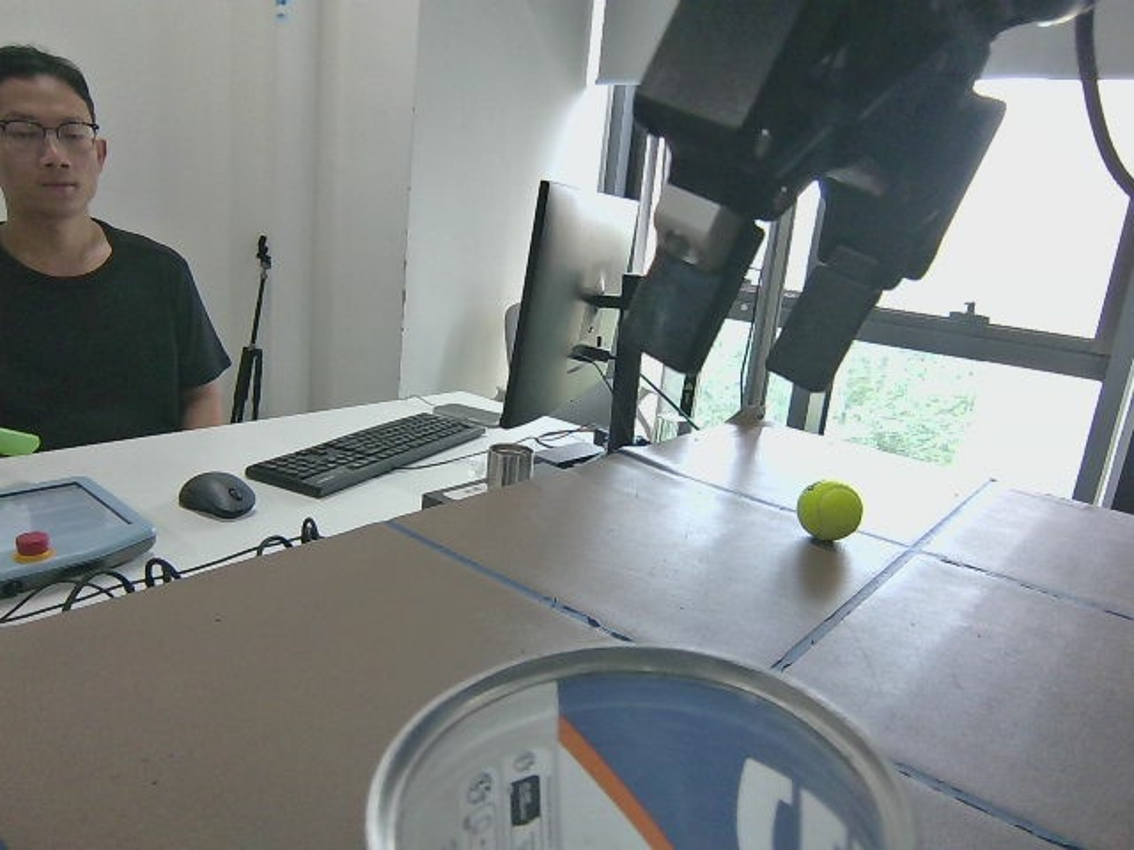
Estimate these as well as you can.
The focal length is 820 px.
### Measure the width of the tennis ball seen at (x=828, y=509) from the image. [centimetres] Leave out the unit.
6.5

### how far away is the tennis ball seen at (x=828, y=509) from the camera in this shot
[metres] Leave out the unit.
0.867

